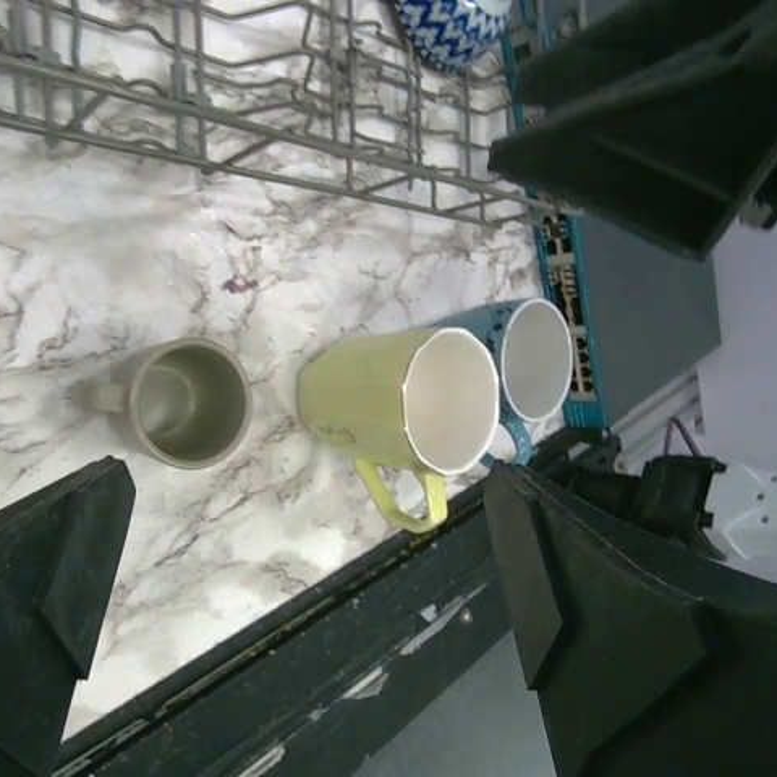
**Question:** Which side of the gripper, right or left, faces away from the grey-beige mug in the camera image?
**Answer:** Right

**Question:** Nudging the grey-beige mug sideways with fingers on its right side in the camera's view: away from the gripper or toward the gripper?
**Answer:** Away from the gripper

